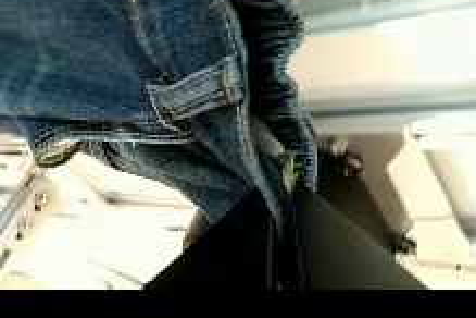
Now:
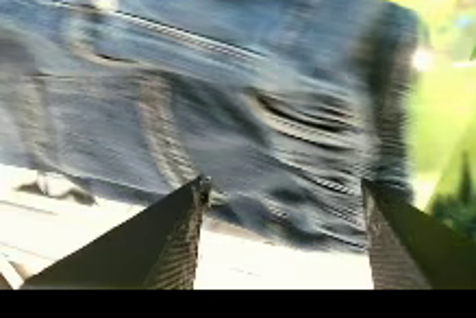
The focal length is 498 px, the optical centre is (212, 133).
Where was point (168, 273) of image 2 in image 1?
on the gripper
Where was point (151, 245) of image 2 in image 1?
on the gripper
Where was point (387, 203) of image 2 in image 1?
on the gripper
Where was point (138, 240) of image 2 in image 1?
on the gripper
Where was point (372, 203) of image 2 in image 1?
on the gripper
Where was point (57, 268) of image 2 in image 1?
on the gripper
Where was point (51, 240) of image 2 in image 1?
out of view
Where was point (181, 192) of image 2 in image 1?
on the gripper
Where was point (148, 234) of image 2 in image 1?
on the gripper
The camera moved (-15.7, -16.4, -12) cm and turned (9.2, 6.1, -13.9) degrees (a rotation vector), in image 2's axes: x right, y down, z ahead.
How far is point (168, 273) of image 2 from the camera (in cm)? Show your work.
Match in image 1: it moves with the camera, so can't triangulate
Depth ≈ 12.2 cm
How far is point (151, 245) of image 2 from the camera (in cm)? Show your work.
Match in image 1: it moves with the camera, so can't triangulate
Depth ≈ 11.3 cm
